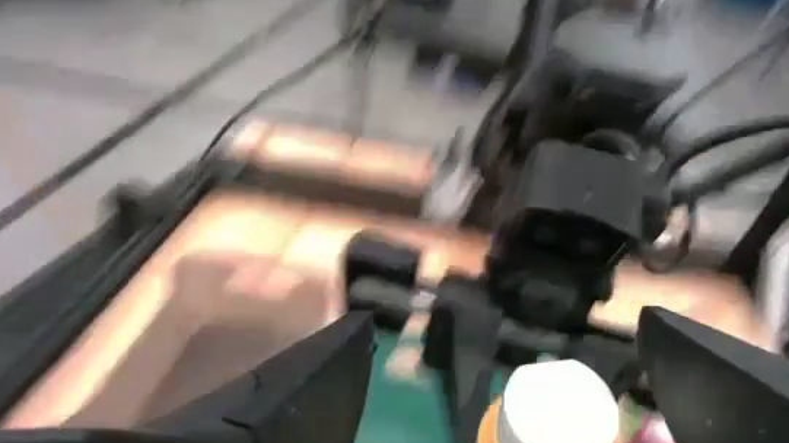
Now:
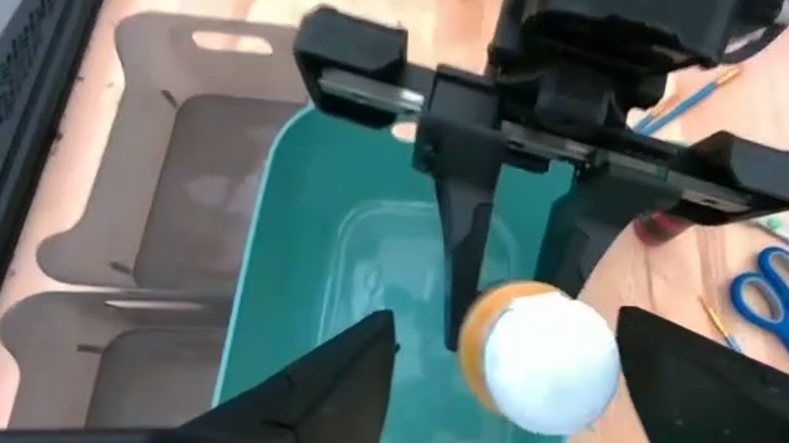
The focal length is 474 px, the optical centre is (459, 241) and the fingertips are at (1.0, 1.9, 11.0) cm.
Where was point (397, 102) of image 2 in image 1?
[411, 303]
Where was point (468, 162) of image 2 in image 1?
[473, 334]
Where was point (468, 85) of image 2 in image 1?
[468, 283]
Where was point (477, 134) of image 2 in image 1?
[479, 311]
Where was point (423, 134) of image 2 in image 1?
[436, 317]
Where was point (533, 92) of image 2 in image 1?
[517, 288]
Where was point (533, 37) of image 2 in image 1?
[514, 243]
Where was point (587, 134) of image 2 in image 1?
[561, 321]
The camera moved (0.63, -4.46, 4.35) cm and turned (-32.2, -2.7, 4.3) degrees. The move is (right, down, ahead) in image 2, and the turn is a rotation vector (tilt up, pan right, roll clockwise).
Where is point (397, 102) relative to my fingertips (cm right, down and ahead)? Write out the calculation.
Same point in image 1: (411, 303)
Lens distortion: small
Corrected for the turn = (411, 303) rotated by (32.2, 2.7, -4.3) degrees = (425, 26)
Shift in y = 26 - 102 = -76 px
Pixels from centre = 26 - 241 = -215 px
Depth = (focal length * move down - pixels from centre * move ahead) / shift = (474 * (-4.46) - (-215) * 4.35) / (-76) = (-2114.04 - (-935.25)) / (-76) = -1178.79 / (-76) = 15.5 cm
Right of the camera = (x - centre x) * depth / focal length = (397 - 459) * 15.5 / 474 = -2.0 cm
Down from the camera = (y - centre y) * depth / focal length = (102 - 241) * 15.5 / 474 = -4.5 cm
From the fingertips = (right, down, depth) - fingertips = (-2.0, -4.5, 15.5) - (1.0, 1.9, 11.0) = (-3.0, -6.4, 4.5) cm
Would closing now pinch that exact spot? no
